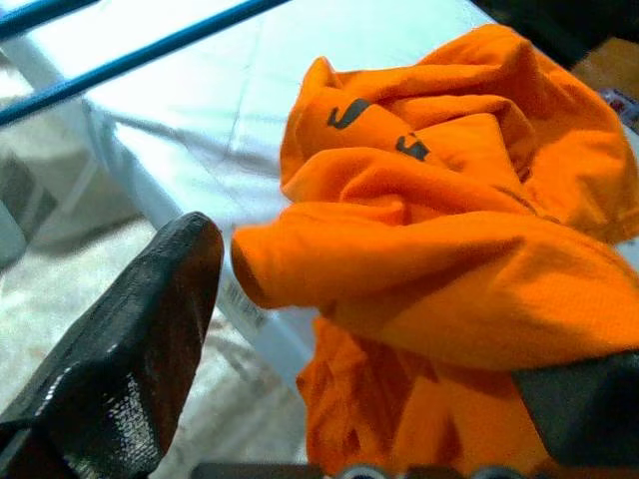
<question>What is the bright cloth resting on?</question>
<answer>The bright cloth is resting on a white surface.</answer>
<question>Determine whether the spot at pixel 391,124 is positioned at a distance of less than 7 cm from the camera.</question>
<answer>no</answer>
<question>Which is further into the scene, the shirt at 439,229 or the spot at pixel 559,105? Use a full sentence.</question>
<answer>Between the shirt at 439,229 and the spot at pixel 559,105, the object deeper in the scene is the spot at pixel 559,105.</answer>
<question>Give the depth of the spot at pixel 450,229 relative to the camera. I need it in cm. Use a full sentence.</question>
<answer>The depth of the spot at pixel 450,229 is 7.5 cm.</answer>
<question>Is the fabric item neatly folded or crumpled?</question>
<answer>It is crumpled in a loose heap.</answer>
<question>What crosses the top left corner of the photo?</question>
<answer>Thin blue bars</answer>
